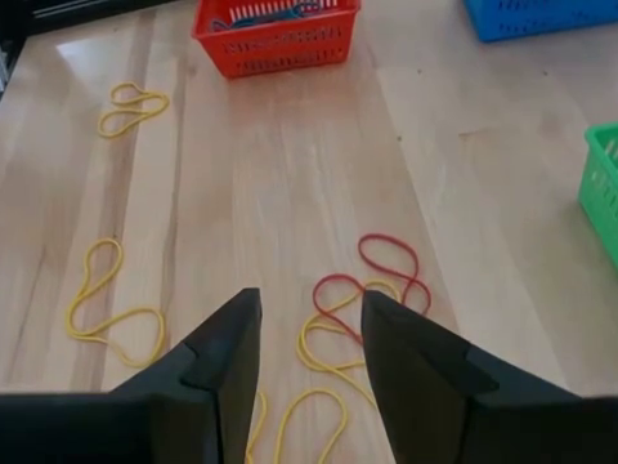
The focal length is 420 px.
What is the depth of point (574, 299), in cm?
25.0
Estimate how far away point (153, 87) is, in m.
0.441
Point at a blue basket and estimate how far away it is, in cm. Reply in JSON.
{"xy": [506, 18], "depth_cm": 35.6}
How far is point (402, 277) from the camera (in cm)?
27.8
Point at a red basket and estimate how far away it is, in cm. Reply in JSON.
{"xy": [280, 45], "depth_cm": 38.2}
